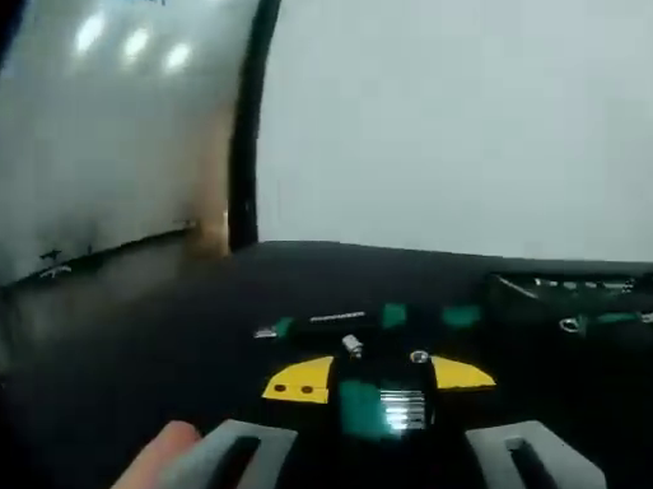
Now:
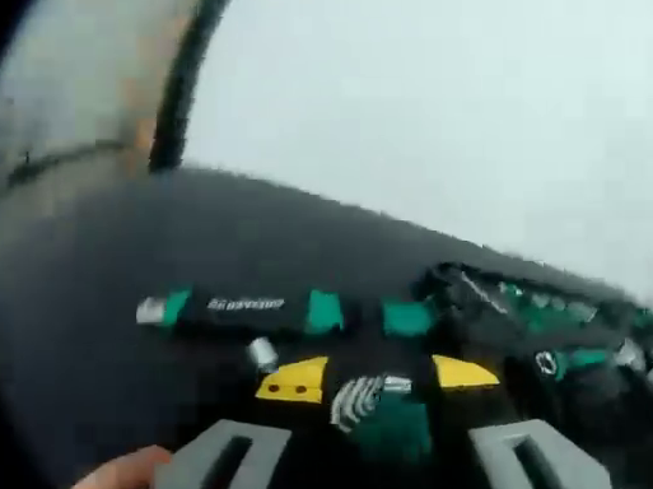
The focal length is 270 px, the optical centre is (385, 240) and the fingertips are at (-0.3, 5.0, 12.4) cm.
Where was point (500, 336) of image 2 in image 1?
[530, 312]
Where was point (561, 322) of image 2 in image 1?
[594, 297]
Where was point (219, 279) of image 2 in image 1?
[321, 305]
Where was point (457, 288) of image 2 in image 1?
[497, 288]
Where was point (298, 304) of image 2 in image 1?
[377, 313]
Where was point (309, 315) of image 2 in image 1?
[383, 319]
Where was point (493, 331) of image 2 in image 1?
[523, 309]
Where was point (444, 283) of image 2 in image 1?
[488, 286]
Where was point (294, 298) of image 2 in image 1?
[375, 310]
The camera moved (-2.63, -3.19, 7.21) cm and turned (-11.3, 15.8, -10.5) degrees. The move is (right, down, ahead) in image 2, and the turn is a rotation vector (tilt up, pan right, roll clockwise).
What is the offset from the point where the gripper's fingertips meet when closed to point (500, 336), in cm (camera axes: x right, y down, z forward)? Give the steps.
Same point in image 1: (530, 312)
Lens distortion: large, but it mostly cancels out here
Corrected for the turn = (530, 312) rotated by (11.3, -15.8, 10.5) degrees = (433, 269)
Disparity in x = 433 - 500 = -67 px
Pixels from centre = 433 - 385 = 48 px
Depth = (focal length * move right - pixels from centre * move ahead) / disparity = (270 * (-2.63) - 48 * 7.21) / (-67) = (-710.1 - 346.08) / (-67) = -1056.18 / (-67) = 15.8 cm
Right of the camera ~ 7.6 cm
Down from the camera ~ 6.4 cm
From the fingertips = (right, down, depth) - fingertips = (7.6, 6.4, 15.8) - (-0.3, 5.0, 12.4) = (7.9, 1.4, 3.4) cm
Between the fingers? no
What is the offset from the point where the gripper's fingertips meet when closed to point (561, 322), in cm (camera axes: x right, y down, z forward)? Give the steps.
Same point in image 1: (594, 297)
Lens distortion: too large to triangulate
Depth ~ 20.7 cm
Right of the camera ~ 16.7 cm
Down from the camera ~ 7.8 cm
From the fingertips = (right, down, depth) - fingertips = (16.7, 7.8, 20.7) - (-0.3, 5.0, 12.4) = (17.0, 2.8, 8.3) cm
Between the fingers? no
